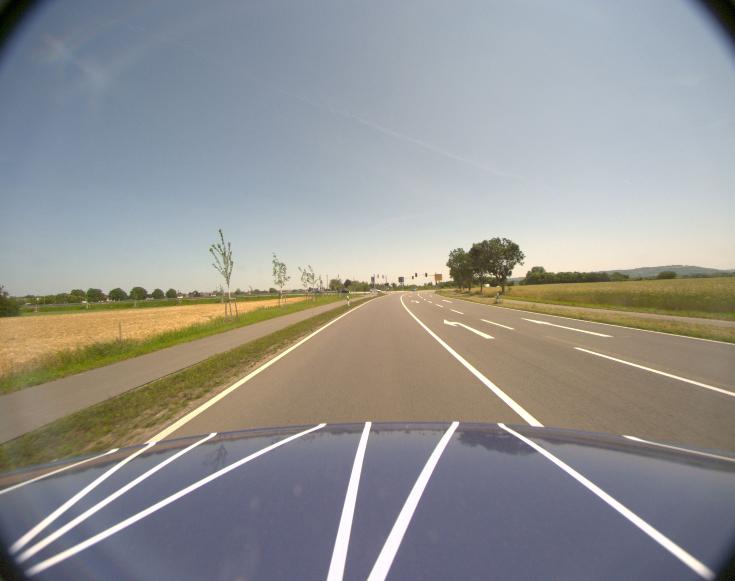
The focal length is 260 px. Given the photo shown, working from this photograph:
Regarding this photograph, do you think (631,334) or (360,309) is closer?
(631,334)

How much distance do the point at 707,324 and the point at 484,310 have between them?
9.58 metres

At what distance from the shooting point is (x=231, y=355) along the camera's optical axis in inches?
314

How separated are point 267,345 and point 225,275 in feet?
41.5

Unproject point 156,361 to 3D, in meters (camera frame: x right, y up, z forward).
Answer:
(-7.09, -2.28, 8.60)

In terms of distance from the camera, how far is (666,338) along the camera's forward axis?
7.86 m

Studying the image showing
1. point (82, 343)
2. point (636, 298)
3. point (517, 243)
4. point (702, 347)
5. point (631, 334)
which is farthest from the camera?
point (517, 243)

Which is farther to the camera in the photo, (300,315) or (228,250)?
(300,315)

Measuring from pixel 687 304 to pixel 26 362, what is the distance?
93.4 ft

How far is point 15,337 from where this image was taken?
1516 cm

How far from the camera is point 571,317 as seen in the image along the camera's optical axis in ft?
42.1

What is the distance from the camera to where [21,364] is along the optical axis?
762cm

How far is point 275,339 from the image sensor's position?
8973 millimetres

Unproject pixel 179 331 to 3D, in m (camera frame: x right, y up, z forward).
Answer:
(-9.55, -1.91, 13.02)

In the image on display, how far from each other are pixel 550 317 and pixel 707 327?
503 centimetres

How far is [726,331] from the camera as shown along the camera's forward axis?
8479 mm

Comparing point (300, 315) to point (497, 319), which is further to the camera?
point (300, 315)

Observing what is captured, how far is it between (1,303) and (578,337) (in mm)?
87796

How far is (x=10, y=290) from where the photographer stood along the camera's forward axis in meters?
50.4

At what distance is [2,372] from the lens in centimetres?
724

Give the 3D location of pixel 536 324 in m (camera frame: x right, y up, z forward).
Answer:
(7.16, -1.35, 11.03)

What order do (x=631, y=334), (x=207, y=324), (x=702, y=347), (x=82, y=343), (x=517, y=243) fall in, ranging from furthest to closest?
(x=517, y=243) → (x=207, y=324) → (x=82, y=343) → (x=631, y=334) → (x=702, y=347)

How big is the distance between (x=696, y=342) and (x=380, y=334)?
356 inches
